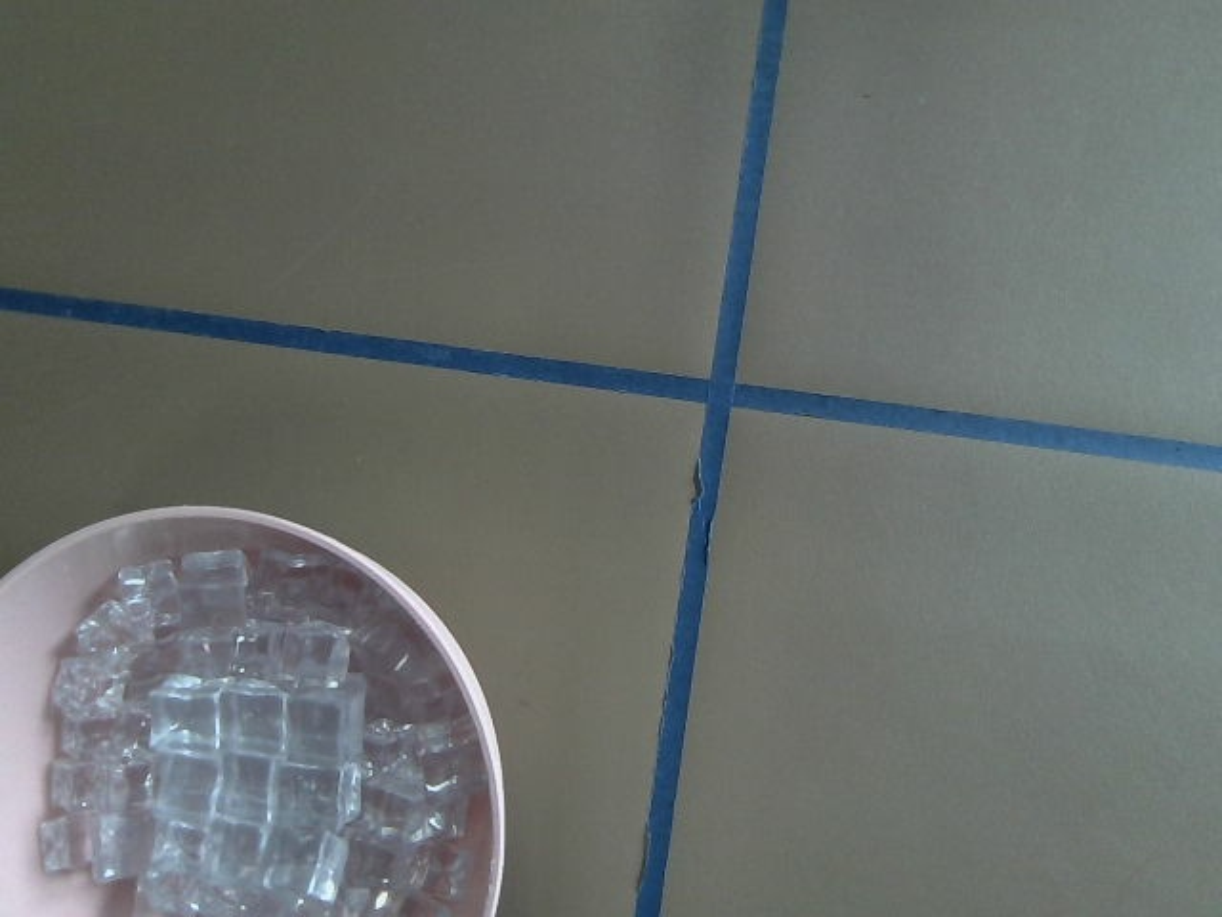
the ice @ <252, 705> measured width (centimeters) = 2.3
